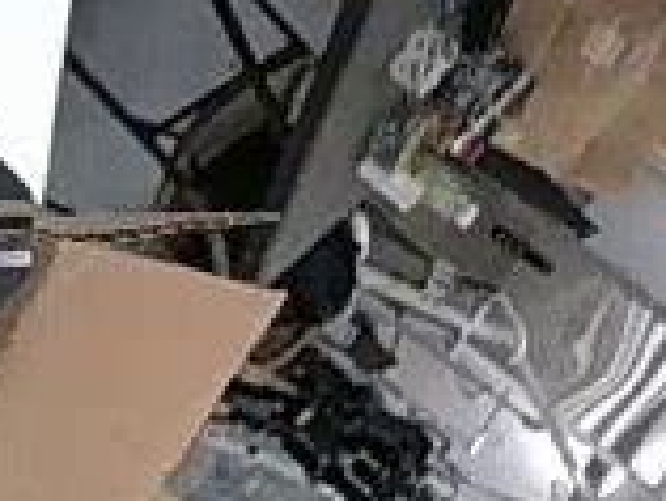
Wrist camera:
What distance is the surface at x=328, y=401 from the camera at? 3.0m
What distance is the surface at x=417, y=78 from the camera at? 1.2m
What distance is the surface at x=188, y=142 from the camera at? 1.7m
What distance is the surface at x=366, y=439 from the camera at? 3.0m
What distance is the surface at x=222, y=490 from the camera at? 4.7m
